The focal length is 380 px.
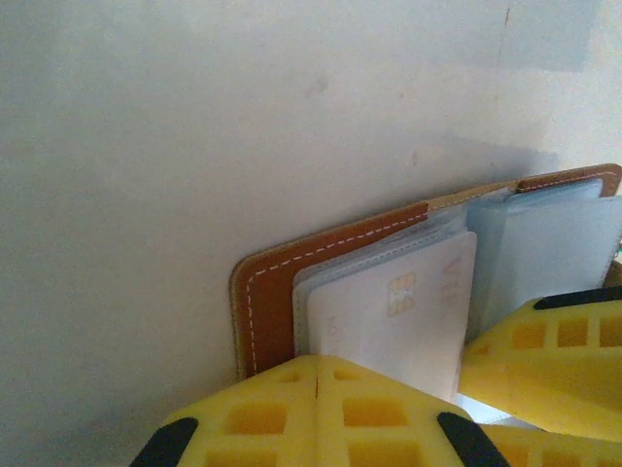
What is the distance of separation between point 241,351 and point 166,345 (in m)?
0.016

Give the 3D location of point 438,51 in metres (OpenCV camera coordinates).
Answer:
(0.032, -0.045, 0.094)

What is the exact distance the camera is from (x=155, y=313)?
2.59 inches

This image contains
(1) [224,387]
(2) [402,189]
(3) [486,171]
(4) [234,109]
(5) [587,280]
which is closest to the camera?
(4) [234,109]

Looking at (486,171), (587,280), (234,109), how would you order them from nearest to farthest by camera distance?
(234,109) → (486,171) → (587,280)

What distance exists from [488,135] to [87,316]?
125 mm

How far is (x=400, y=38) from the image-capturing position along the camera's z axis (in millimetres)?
84

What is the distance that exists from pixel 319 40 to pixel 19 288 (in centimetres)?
6.2

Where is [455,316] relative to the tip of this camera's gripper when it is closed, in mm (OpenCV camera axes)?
(43, -9, 24)

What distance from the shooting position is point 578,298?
0.118 metres

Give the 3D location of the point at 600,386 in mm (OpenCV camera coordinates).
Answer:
(78, 42, 103)

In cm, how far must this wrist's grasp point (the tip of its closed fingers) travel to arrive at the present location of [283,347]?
1.5

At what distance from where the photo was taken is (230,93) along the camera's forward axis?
0.061 metres

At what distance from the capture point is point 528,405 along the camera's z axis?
0.120 metres

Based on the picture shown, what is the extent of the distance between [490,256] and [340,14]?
83 millimetres

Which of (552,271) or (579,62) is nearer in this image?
(552,271)

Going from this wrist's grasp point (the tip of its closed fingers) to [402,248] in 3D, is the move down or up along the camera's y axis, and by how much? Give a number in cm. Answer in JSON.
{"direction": "up", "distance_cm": 3.1}

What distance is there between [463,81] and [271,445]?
0.101 metres

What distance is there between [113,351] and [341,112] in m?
0.061

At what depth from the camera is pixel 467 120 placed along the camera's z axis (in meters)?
0.115

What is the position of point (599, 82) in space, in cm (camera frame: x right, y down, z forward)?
(14.4, -7.6, 19.0)

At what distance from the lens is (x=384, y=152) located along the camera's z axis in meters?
0.093

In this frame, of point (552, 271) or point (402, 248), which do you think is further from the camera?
point (552, 271)

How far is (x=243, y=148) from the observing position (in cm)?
6.6

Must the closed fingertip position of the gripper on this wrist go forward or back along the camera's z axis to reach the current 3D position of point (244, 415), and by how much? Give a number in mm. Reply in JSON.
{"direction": "back", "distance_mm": 24}

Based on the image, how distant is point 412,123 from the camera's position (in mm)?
97

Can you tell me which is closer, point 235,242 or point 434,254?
point 235,242
